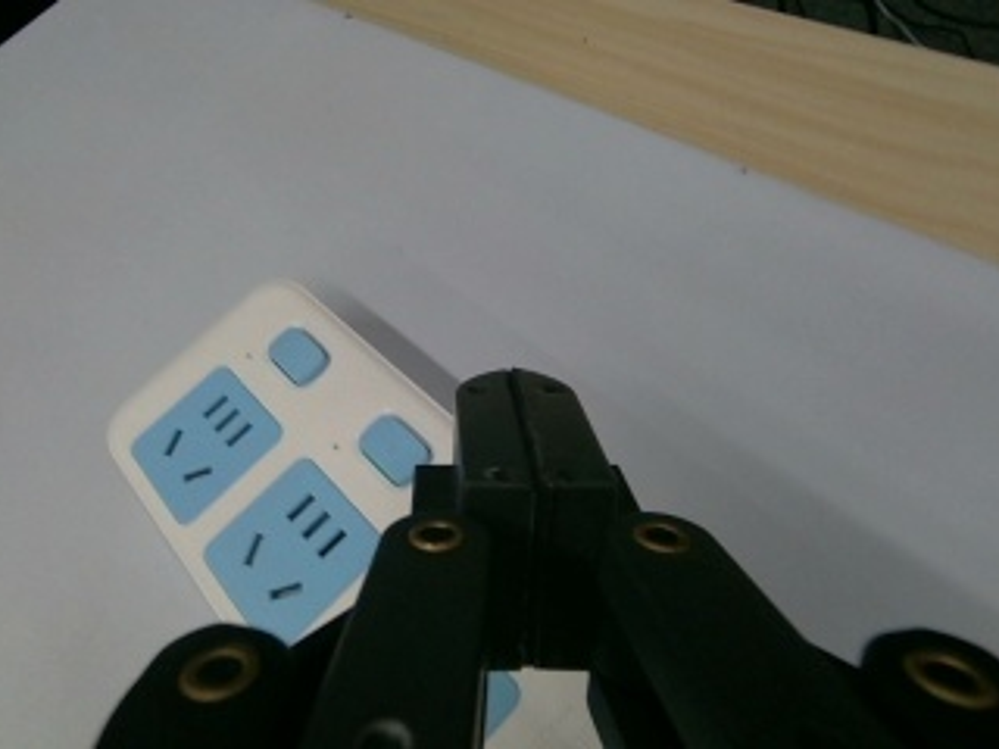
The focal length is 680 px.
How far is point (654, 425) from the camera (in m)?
0.18
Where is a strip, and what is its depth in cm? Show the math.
Pixel: (248, 469)
Edge pixels: (178, 557), (395, 359)
Apparent size = √((395 - 178)² + (557 - 359)²) = 294 px
Real size ≈ 7.2 cm
Distance = focal length × real size / apparent size = 680 × 7.2 / 294 = 16.7 cm
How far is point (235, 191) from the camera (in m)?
0.27
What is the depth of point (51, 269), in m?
0.28
